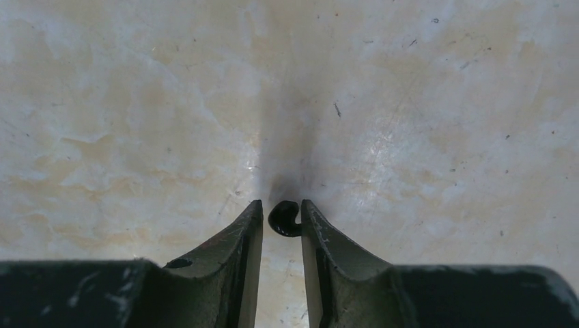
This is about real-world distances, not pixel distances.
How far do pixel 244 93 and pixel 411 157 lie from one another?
89mm

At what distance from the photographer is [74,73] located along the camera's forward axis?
0.472ft

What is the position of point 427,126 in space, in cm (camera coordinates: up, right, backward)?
(1.9, 6.7, -14.2)

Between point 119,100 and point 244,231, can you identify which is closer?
point 244,231

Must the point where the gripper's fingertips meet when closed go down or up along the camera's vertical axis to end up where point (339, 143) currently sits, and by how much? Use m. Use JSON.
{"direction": "up", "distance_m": 0.032}

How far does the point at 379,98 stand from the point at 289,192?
0.066m

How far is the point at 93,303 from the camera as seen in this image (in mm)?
31

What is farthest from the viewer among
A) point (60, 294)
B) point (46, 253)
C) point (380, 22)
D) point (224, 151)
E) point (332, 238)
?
point (46, 253)

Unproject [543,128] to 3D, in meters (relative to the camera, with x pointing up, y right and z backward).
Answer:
(0.018, 0.121, -0.139)

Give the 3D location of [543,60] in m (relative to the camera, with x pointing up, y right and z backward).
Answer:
(0.047, 0.113, -0.130)

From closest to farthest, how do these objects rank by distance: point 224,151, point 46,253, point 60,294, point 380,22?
point 60,294
point 380,22
point 224,151
point 46,253

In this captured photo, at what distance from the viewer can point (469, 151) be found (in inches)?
5.71

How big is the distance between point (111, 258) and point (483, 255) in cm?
21.9

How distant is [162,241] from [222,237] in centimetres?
9.8

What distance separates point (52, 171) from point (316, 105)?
15.0 cm

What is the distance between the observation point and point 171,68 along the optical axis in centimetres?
14.1

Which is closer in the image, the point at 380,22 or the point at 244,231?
the point at 244,231

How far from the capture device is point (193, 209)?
0.165 metres

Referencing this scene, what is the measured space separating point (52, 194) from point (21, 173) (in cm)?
1.9

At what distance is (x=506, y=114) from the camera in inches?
5.44

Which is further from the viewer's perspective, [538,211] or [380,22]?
[538,211]

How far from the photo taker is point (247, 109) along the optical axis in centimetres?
14.5

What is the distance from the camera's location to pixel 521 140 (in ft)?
0.465

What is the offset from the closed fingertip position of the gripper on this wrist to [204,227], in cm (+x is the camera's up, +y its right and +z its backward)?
(-1.5, -4.5, -2.0)

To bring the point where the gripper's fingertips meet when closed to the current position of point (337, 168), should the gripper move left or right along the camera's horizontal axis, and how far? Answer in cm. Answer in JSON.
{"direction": "right", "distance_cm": 2.9}

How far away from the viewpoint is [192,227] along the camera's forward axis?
0.554ft

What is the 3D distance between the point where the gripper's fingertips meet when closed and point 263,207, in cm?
1.7
